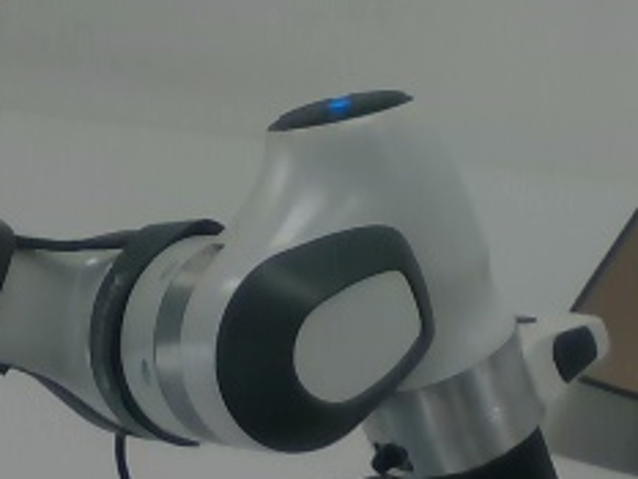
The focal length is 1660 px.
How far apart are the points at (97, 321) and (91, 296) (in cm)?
1.4
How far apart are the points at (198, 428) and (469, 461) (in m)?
0.14
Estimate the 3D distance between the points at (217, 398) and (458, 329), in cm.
13.0
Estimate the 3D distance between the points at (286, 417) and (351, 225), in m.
0.09
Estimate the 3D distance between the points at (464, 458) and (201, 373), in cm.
14.9
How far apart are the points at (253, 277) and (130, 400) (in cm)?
9.7
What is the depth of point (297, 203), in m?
0.71
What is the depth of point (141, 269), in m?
0.74
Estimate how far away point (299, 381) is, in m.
0.68
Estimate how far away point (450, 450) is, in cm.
76.7
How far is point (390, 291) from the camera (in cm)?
70.8
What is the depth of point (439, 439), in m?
0.77
